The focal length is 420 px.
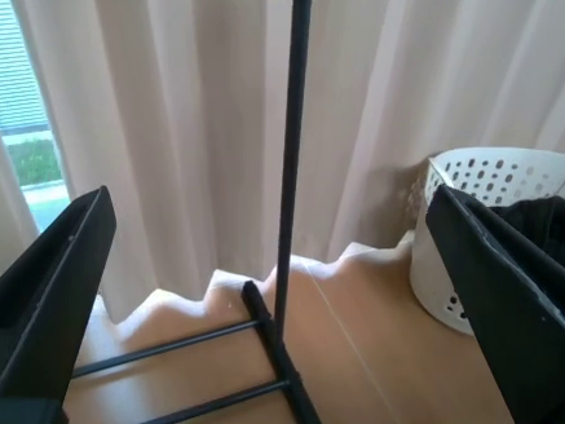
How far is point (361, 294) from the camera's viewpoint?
3.659ft

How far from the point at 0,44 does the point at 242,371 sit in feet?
2.48

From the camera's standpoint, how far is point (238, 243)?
101.3 cm

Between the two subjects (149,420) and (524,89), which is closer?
(149,420)

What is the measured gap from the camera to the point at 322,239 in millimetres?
1096

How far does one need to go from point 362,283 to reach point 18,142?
2.817ft

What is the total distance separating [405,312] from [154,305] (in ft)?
2.04

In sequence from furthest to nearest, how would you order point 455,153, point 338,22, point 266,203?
point 455,153, point 266,203, point 338,22

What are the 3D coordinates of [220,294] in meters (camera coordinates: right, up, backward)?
(-0.162, -0.211, -1.080)

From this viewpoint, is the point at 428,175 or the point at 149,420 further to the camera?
the point at 428,175

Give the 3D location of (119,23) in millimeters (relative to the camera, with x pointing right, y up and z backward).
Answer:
(-244, 282, -615)

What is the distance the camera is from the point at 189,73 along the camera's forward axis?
0.71m

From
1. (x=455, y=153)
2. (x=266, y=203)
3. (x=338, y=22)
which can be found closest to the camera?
(x=338, y=22)

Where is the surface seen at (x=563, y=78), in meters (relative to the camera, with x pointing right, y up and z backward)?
(0.650, 0.312, -1.051)

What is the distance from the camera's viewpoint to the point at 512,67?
3.207ft

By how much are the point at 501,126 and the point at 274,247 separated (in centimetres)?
62.6

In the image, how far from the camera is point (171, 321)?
100.5 cm

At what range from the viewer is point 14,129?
0.68 metres

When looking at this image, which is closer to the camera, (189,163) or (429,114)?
(189,163)

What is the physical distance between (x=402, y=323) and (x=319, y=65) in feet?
2.08

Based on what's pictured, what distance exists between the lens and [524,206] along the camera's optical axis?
80.6cm

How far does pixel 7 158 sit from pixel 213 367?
588 millimetres

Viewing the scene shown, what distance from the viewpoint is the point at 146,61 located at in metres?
0.64
